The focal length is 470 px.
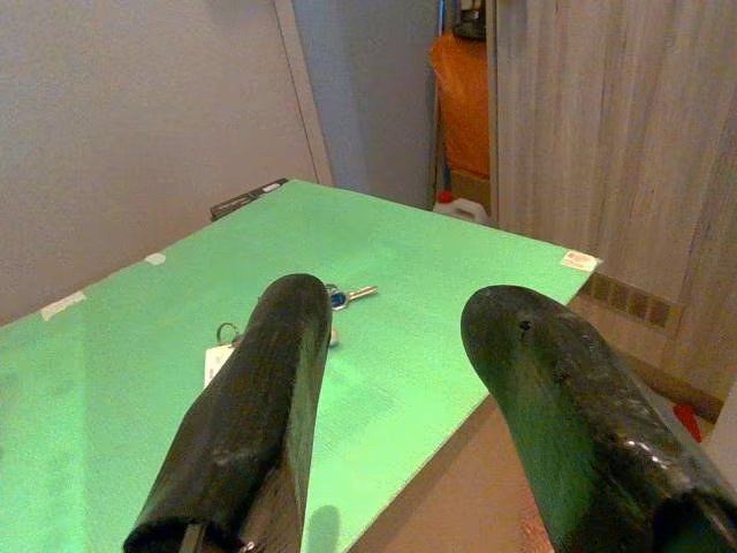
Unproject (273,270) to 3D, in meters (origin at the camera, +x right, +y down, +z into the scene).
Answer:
(-0.098, -0.004, 0.487)

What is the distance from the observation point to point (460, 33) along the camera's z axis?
0.97 metres

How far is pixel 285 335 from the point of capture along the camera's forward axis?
7.3 cm

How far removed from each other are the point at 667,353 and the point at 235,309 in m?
0.75

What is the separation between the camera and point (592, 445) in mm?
60

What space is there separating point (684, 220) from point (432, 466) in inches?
24.53

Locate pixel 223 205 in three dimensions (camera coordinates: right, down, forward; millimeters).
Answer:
(-216, -103, 704)

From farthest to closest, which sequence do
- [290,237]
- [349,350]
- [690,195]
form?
[690,195] > [290,237] > [349,350]

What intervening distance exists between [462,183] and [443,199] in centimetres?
6.2

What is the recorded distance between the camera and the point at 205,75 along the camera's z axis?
85.5cm

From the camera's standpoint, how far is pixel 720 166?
0.62 meters

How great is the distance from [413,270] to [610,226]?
0.51 meters

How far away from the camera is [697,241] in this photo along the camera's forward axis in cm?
68.6

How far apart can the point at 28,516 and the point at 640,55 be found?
82.5 centimetres

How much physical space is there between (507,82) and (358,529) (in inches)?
31.12

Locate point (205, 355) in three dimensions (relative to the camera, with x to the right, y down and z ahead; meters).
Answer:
(-0.135, 0.069, 0.391)

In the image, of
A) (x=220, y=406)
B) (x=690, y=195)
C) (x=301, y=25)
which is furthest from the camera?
(x=301, y=25)

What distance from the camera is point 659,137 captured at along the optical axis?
26.23 inches

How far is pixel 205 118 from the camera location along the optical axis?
2.886ft

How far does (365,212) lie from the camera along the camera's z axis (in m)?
0.55

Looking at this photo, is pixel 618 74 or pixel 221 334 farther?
pixel 618 74

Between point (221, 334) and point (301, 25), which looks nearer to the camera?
point (221, 334)

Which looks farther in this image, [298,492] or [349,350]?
[349,350]
